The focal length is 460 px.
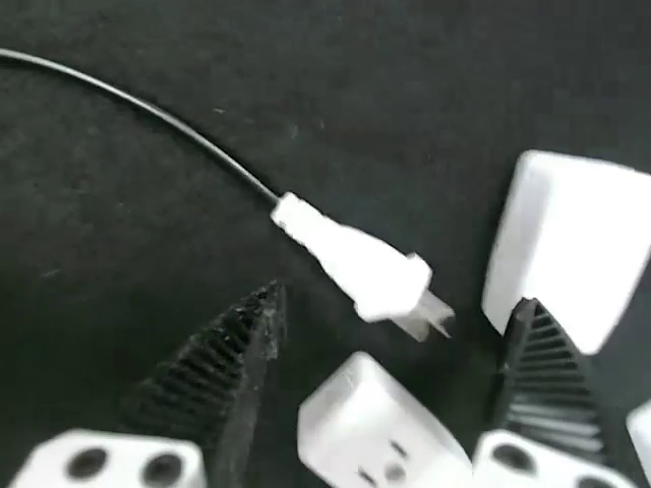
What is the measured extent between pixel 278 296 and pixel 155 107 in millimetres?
59

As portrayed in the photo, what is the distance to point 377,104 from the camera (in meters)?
0.124

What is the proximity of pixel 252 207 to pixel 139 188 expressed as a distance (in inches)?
1.16

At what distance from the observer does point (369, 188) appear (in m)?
0.129

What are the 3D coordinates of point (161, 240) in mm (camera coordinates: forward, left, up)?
(125, 43, -1)

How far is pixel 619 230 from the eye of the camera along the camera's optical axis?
0.120m

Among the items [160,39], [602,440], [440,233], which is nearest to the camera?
[602,440]

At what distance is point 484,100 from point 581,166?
0.031 metres

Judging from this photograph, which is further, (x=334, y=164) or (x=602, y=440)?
(x=334, y=164)

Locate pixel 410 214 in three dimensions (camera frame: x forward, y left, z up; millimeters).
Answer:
(132, -26, 7)

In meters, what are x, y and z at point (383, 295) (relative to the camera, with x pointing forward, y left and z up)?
(0.136, -0.019, -0.017)

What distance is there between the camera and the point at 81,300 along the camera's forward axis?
0.126 m

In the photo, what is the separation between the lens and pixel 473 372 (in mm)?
149

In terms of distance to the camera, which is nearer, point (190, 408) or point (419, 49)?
point (190, 408)

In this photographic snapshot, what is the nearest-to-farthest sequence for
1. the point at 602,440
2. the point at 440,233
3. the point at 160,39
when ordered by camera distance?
the point at 602,440, the point at 160,39, the point at 440,233

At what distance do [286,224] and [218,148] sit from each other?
0.089 ft

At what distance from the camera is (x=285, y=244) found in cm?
12.9

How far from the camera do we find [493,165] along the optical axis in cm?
13.2

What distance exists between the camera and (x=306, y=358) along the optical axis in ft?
0.456

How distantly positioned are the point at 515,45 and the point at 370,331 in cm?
8.9

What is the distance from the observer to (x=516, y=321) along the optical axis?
0.113 meters

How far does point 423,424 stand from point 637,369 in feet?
0.265
